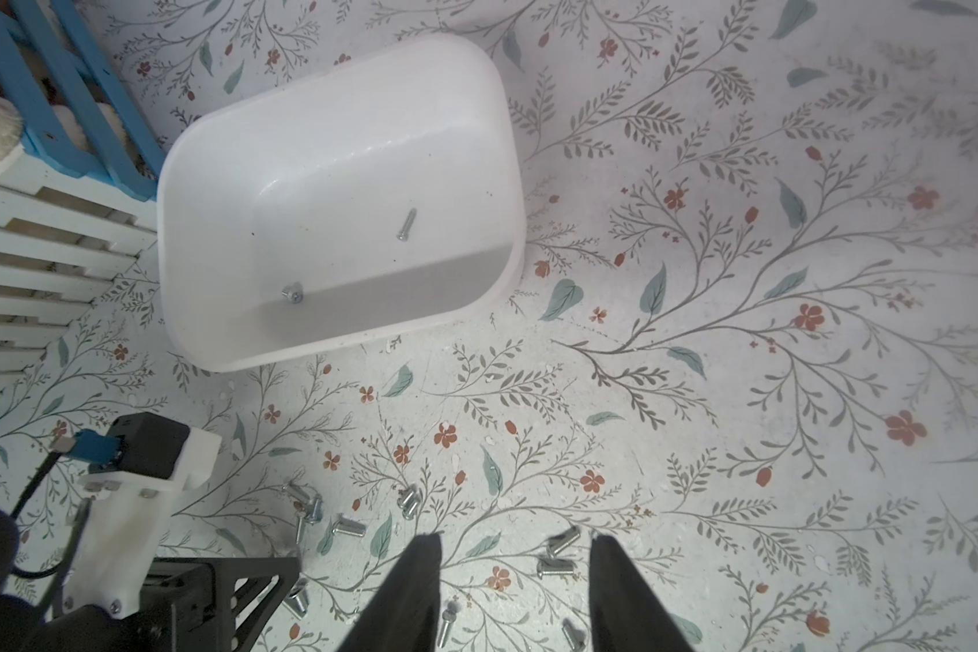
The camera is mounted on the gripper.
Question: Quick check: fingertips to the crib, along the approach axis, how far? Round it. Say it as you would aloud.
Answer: Twenty-two centimetres

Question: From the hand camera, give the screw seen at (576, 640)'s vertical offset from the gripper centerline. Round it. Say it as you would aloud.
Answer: Nineteen centimetres down

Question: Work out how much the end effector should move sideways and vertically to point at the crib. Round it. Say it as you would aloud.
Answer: Thirty-three centimetres left; four centimetres up

